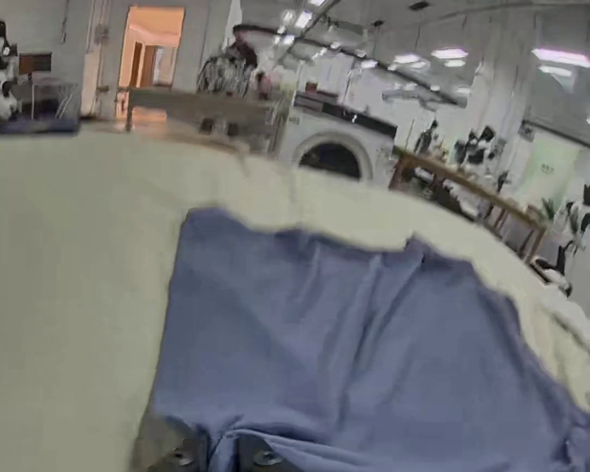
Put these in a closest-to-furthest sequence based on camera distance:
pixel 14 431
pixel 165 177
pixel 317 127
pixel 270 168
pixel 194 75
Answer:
1. pixel 14 431
2. pixel 165 177
3. pixel 270 168
4. pixel 317 127
5. pixel 194 75

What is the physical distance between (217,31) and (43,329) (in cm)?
664.8

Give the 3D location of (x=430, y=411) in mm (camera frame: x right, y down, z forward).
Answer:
(150, 168, 272)

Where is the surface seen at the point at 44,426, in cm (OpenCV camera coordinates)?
(-16.8, 12.7, 13.4)

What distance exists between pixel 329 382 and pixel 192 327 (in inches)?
5.35

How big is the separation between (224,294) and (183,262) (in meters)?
0.07

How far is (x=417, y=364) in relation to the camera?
0.33 metres

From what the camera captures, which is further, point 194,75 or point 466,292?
point 194,75

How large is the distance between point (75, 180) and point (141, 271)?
32.7cm

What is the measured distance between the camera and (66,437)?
13.7cm

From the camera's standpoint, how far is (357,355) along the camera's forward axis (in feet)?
1.01

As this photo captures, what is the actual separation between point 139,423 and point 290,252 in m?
0.30

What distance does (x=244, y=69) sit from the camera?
1.64m

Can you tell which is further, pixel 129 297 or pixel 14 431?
pixel 129 297

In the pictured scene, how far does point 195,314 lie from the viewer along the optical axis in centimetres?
27.6

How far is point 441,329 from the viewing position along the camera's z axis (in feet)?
1.34

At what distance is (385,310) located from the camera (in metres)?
0.39

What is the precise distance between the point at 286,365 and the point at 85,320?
0.626 feet

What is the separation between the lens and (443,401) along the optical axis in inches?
11.46

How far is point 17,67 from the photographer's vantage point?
120.95 inches

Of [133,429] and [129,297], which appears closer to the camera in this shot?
[133,429]

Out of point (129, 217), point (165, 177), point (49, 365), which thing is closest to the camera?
point (49, 365)

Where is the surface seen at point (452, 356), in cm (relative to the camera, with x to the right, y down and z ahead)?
(21.9, 14.6, 36.9)
